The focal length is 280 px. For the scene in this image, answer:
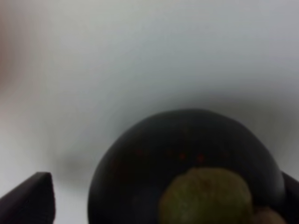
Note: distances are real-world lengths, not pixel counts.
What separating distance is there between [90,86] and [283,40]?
0.246 feet

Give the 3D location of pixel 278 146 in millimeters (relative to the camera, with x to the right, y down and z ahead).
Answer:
(56, 15, 125)

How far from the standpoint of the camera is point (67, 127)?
12.5 cm

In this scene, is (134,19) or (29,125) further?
(29,125)

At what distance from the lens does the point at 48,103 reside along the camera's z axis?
0.12m

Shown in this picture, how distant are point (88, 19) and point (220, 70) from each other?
0.05m

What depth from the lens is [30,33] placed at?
107 mm

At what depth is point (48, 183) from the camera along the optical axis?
114mm

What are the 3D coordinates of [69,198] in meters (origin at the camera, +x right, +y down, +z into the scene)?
(-0.041, 0.044, 0.145)

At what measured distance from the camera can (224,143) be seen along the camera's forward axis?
3.66 inches

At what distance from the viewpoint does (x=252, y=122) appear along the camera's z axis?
120mm

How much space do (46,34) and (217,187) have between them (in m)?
0.08

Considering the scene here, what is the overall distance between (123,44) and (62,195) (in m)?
0.08

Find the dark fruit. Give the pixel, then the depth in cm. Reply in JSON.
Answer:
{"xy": [187, 145], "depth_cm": 9.1}

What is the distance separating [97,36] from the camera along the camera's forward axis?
0.349ft

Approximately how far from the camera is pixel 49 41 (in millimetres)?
108

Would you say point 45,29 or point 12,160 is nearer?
point 45,29
